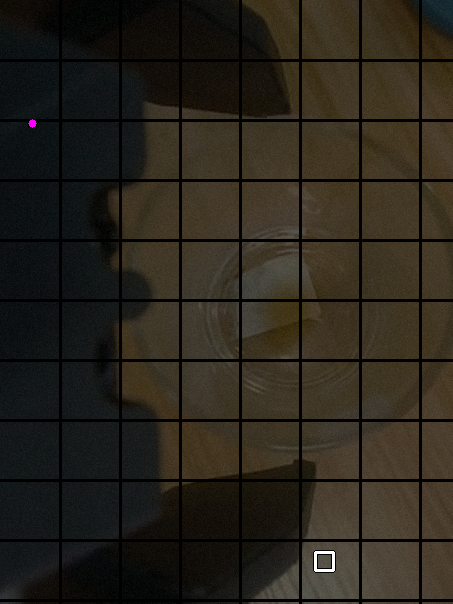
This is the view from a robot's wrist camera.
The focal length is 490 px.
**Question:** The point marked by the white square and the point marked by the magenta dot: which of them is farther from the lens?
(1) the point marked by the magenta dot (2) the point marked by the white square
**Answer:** (2) the point marked by the white square

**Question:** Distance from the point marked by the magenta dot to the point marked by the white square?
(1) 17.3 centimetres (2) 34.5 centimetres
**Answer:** (1) 17.3 centimetres

